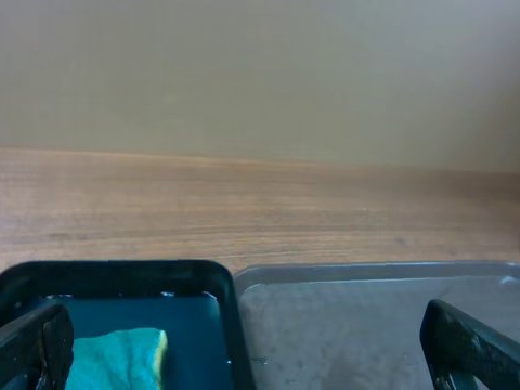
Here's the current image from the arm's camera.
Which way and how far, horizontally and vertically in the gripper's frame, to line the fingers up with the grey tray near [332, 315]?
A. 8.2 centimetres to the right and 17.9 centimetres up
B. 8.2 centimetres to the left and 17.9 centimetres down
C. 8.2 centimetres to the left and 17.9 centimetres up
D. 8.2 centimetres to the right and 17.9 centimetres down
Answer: D
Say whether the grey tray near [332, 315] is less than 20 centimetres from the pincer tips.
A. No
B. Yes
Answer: A
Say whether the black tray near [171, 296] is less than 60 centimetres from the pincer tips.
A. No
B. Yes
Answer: B
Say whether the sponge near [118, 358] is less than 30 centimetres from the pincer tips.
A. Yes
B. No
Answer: A
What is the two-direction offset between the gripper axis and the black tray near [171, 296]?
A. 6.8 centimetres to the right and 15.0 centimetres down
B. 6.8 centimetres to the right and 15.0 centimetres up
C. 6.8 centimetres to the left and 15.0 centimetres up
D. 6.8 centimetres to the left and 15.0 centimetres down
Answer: D
